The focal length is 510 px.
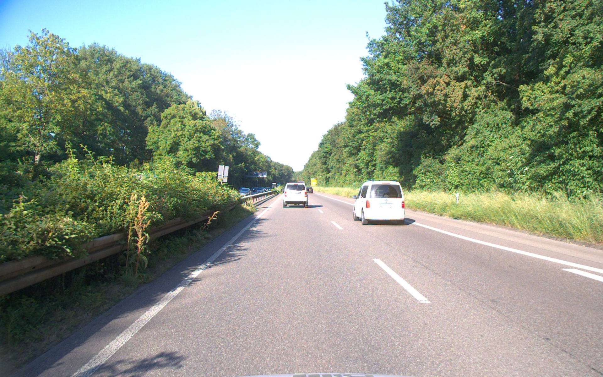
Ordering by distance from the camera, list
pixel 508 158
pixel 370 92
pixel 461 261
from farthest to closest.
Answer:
pixel 370 92 → pixel 508 158 → pixel 461 261

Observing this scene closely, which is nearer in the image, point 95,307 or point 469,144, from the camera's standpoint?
point 95,307

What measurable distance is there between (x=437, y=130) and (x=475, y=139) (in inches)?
553

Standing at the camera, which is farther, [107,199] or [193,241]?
[193,241]

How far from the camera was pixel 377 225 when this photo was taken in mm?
19843

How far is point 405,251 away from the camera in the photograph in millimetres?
12082

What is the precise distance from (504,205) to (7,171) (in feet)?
117

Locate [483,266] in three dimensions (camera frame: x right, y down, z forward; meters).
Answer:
(3.46, 1.51, 9.89)

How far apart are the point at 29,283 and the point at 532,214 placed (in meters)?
17.0

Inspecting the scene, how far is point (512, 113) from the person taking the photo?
31.0 meters

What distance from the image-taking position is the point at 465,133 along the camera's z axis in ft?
123

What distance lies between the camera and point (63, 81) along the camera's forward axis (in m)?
39.8

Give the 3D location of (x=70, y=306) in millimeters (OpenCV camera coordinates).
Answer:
(-2809, 1373, 6039)

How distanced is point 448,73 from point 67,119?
97.7 ft

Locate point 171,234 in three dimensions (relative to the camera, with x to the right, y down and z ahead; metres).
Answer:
(-3.16, 1.09, 11.81)

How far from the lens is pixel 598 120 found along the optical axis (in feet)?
70.6

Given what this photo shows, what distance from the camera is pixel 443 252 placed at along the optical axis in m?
11.9

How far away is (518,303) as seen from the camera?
683 cm

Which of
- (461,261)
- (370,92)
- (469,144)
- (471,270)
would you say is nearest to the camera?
(471,270)

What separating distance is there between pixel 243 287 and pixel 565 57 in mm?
19841

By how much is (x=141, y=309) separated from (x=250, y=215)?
19091 mm

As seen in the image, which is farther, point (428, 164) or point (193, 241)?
point (428, 164)

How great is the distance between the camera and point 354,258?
35.4ft
